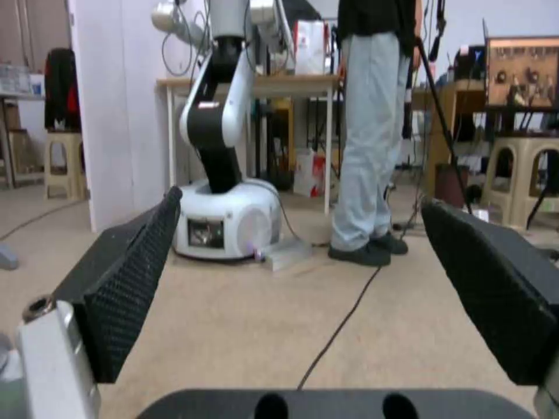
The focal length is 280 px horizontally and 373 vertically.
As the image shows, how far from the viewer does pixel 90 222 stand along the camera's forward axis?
182.0 cm

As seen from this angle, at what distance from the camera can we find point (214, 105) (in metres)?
1.180

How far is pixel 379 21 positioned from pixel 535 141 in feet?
4.085

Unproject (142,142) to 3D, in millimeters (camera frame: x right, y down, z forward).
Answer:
(-954, -349, 1960)

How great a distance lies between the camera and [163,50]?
206.8 centimetres

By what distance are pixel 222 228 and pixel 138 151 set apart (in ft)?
3.563

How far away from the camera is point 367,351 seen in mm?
773

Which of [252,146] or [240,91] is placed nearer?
[240,91]

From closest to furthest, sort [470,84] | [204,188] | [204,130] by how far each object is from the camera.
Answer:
[204,130] < [204,188] < [470,84]

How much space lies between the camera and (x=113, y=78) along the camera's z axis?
5.583 feet

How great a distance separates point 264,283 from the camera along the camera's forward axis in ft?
3.636

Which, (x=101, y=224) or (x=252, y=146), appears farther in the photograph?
(x=252, y=146)

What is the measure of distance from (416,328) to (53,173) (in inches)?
118.09

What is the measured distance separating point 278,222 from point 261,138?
62.48 inches

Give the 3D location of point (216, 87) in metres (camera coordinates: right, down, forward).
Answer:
(-0.324, -0.468, 1.443)

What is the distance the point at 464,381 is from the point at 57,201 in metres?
2.865

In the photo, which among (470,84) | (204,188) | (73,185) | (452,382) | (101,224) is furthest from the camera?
(73,185)

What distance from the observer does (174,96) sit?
80.72 inches

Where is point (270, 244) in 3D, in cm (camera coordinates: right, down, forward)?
(-4.7, 12.3, 134.1)

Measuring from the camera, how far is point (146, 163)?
6.608ft

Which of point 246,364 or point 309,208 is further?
point 309,208

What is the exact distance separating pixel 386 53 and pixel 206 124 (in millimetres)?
726

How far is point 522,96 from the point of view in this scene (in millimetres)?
1651
